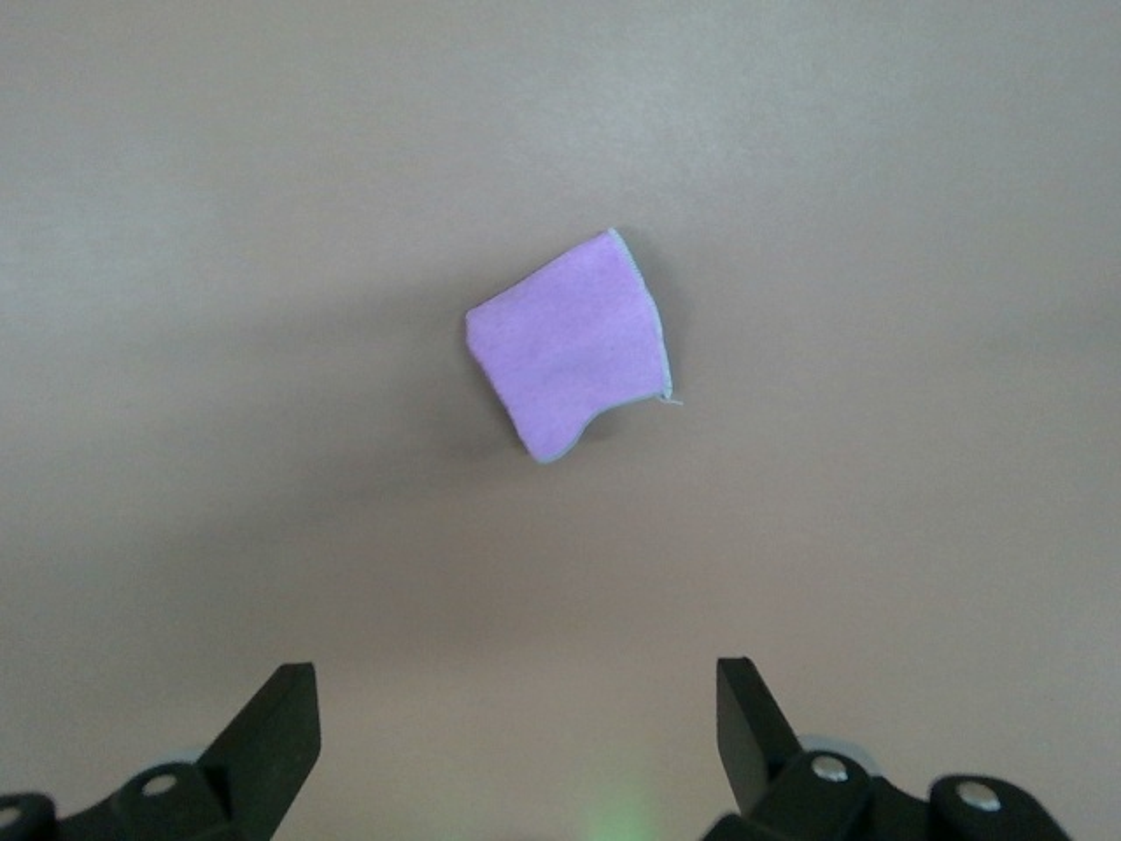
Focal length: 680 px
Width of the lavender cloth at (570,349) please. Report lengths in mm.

About 118 mm

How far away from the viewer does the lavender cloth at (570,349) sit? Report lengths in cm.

About 44.8 cm

